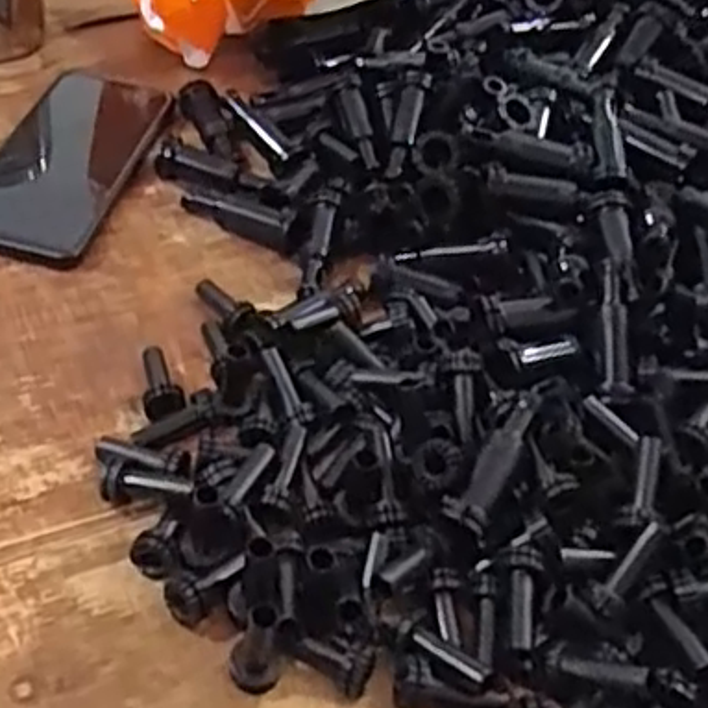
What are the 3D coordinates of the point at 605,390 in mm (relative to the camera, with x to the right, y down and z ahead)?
(106, 14, 467)

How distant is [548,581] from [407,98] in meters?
0.280

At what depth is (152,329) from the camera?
496 mm

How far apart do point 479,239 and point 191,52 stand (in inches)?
9.67

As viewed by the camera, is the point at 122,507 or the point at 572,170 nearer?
the point at 122,507

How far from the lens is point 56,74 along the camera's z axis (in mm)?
625

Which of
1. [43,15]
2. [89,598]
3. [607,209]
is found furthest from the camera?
[43,15]

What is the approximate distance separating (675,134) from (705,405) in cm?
17.1

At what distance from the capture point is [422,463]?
16.58 inches

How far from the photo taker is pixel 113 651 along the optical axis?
385mm

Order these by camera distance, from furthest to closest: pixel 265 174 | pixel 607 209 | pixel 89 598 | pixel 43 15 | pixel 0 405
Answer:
pixel 43 15 > pixel 265 174 > pixel 607 209 > pixel 0 405 > pixel 89 598

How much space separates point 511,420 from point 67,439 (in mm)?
183

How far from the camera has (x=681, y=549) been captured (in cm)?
40.9

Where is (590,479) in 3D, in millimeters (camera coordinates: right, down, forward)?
(92, 48, 434)

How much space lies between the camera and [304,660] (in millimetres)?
392

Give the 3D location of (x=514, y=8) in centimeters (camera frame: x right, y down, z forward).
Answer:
(10.1, -21.6, 64.5)

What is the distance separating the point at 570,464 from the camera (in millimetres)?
428

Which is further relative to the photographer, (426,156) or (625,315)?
(426,156)

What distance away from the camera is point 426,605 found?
406mm

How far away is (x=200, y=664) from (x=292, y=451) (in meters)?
0.090

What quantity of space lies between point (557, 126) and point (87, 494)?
1.036 feet

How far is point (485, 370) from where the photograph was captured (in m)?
0.454

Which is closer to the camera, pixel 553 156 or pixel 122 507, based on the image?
pixel 122 507
